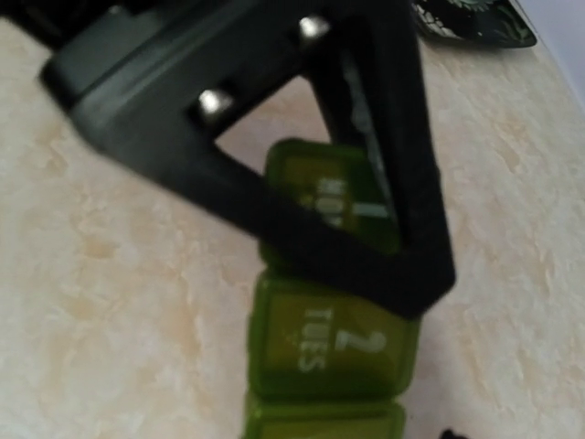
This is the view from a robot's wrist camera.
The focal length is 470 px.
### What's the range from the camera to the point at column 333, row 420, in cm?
10.3 cm

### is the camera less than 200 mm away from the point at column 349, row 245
yep

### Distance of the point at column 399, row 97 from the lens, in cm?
8.6 cm

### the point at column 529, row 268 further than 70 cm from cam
nope

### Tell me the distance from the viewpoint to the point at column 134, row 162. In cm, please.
7.4 cm

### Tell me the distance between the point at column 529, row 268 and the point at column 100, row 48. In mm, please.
388 mm

